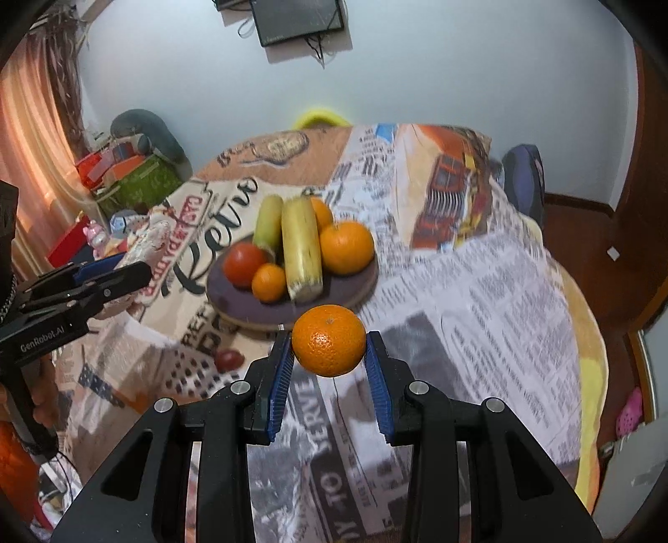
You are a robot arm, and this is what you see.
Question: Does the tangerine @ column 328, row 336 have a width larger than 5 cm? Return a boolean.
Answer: False

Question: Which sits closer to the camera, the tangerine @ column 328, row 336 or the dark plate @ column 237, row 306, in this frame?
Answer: The tangerine, it seems.

